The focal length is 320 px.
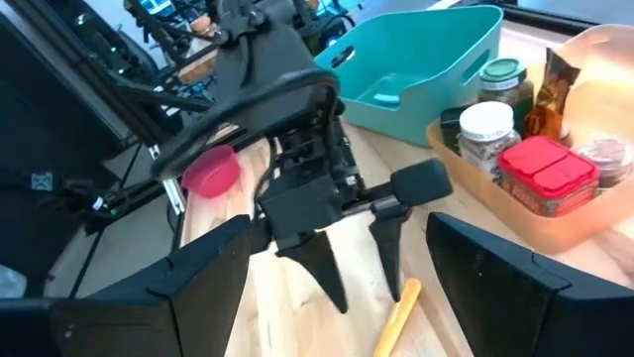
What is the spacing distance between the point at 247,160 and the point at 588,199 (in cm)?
55.6

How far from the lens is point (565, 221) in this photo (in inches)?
9.91

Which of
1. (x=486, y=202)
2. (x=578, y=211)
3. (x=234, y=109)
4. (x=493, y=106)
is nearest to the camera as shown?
(x=234, y=109)

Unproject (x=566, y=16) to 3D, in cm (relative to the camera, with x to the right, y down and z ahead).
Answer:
(39.7, -25.2, 50.4)

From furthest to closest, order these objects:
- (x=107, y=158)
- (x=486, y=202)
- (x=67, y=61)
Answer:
1. (x=107, y=158)
2. (x=67, y=61)
3. (x=486, y=202)

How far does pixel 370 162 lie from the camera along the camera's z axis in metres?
0.499

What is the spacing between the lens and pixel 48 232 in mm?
2658

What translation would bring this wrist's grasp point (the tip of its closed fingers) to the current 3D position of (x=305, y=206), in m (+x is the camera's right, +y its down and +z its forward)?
(-0.017, 0.001, 0.097)

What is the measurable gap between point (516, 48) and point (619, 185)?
38.5cm

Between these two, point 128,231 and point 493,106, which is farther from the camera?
point 128,231

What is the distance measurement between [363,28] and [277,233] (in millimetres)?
501

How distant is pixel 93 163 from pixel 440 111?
12.733ft

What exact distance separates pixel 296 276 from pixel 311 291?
33mm

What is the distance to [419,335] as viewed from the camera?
0.296 m

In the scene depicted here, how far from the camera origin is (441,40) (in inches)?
20.78

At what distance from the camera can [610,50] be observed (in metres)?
0.391

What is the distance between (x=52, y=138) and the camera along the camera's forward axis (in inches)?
119.97

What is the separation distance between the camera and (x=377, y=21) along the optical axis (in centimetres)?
59.2

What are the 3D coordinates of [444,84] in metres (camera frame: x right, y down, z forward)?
(0.155, -0.110, 0.386)

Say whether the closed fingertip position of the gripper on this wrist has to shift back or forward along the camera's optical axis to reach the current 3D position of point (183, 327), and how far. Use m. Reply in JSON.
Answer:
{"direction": "back", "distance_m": 0.046}

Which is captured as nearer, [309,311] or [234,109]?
[234,109]

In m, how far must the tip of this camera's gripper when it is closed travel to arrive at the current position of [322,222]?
0.099

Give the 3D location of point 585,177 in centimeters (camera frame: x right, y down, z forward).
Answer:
(20.9, 0.1, 24.6)

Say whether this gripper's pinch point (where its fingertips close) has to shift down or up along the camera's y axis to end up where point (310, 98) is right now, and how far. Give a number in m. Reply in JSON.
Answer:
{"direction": "up", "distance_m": 0.065}

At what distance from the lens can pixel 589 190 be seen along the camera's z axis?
0.251m

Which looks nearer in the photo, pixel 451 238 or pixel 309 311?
pixel 451 238

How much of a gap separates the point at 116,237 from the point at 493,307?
299.4cm
